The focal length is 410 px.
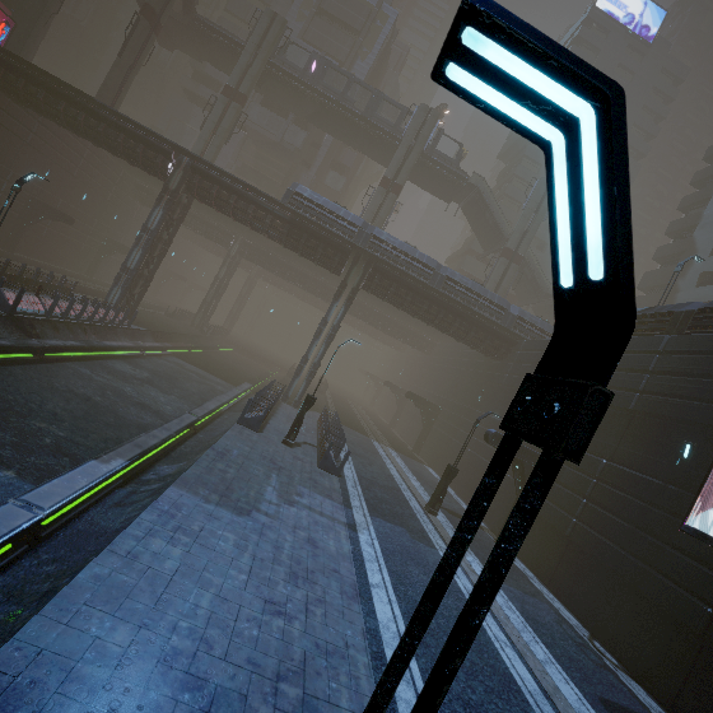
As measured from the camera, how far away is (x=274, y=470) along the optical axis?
14420 mm

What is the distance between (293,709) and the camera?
550 cm

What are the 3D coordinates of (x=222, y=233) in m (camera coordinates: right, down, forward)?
(-15.49, -14.12, 47.44)

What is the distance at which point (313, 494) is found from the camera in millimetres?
14009

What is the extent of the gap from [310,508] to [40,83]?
32.0 meters

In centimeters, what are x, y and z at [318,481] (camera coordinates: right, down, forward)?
(-145, 485, 1563)

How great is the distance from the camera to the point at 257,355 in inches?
2225

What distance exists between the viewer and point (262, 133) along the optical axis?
49.0 metres

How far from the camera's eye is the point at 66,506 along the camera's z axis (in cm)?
805

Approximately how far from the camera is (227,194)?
91.5 feet

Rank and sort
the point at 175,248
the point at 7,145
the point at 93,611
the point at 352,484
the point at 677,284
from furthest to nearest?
the point at 175,248
the point at 677,284
the point at 7,145
the point at 352,484
the point at 93,611

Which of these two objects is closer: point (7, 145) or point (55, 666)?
point (55, 666)

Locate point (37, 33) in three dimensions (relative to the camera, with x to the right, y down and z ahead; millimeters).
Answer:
(-25091, -25362, 32808)

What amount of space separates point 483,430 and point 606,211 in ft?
94.7

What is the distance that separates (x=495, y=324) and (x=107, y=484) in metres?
25.8

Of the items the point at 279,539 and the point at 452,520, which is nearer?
the point at 279,539

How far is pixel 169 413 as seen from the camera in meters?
18.4

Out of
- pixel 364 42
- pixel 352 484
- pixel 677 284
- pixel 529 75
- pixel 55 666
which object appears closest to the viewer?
pixel 529 75

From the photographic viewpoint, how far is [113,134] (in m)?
27.1

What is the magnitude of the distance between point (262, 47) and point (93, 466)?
4205cm

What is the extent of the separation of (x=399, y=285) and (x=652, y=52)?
6069cm

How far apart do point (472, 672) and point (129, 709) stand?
6.86m

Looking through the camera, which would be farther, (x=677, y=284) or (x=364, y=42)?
(x=364, y=42)
